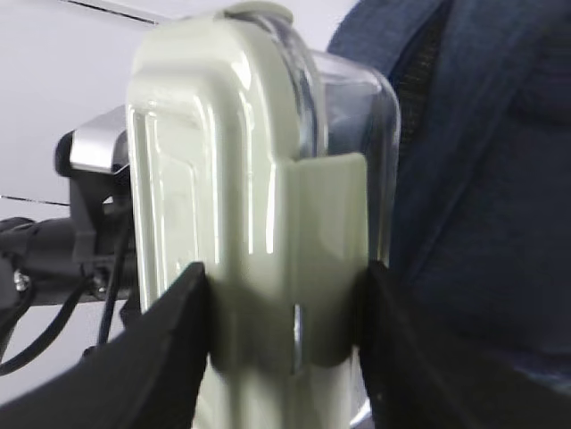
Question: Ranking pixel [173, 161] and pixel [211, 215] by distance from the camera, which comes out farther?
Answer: Pixel [173, 161].

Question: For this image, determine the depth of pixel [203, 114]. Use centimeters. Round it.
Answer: 10 cm.

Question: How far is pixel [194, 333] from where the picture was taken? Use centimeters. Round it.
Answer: 9 cm.

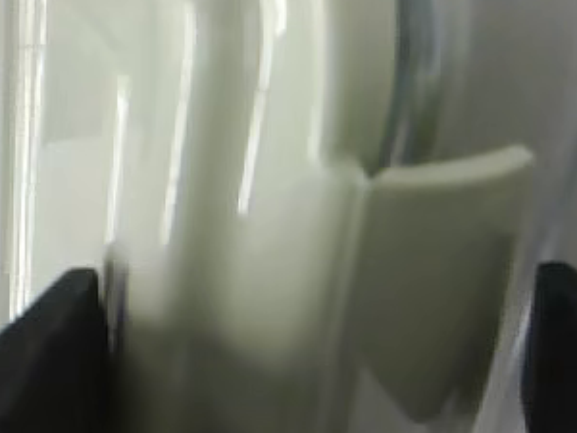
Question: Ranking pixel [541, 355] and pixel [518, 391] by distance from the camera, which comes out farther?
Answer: Pixel [518, 391].

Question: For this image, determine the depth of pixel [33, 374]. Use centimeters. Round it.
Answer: 9 cm.

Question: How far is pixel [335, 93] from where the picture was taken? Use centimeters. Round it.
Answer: 9 cm.

